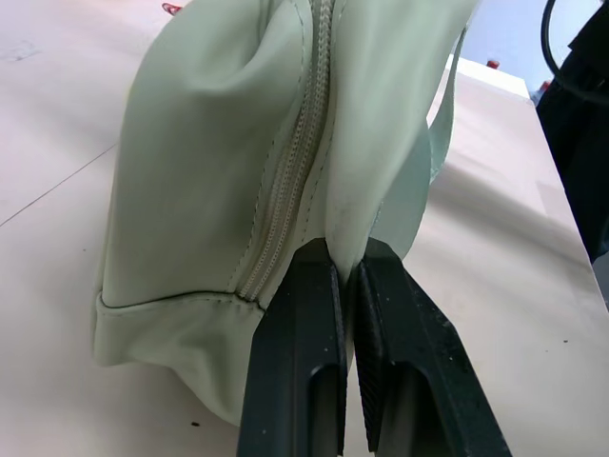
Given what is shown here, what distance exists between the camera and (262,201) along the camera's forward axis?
0.11m

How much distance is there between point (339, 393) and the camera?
0.06 m

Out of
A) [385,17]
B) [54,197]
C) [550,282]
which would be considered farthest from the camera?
[550,282]

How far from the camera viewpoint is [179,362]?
131mm

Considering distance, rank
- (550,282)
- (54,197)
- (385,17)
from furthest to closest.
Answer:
(550,282)
(54,197)
(385,17)

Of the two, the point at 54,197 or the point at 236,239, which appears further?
the point at 54,197

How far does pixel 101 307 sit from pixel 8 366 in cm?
7.8

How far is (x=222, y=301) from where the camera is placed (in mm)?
117

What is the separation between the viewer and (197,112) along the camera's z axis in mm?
90

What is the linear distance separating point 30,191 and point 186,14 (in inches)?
7.38

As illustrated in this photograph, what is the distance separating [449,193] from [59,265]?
297 mm

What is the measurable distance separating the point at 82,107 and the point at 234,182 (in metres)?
0.26

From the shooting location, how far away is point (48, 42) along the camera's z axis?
340mm

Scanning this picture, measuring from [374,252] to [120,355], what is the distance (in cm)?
10.4

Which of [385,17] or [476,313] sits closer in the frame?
[385,17]

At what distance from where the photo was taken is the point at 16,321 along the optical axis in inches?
6.57

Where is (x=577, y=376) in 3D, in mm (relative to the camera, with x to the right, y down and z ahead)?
(164, 90, 225)

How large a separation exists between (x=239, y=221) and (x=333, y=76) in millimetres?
47

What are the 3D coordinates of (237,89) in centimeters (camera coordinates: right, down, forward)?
(-1.7, -3.3, 8.8)

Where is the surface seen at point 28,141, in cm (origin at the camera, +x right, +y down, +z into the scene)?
(-18.8, -5.9, 24.7)

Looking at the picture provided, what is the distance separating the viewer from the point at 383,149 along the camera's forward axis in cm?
8.3

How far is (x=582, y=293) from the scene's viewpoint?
0.927 feet

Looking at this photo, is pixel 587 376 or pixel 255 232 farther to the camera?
pixel 587 376
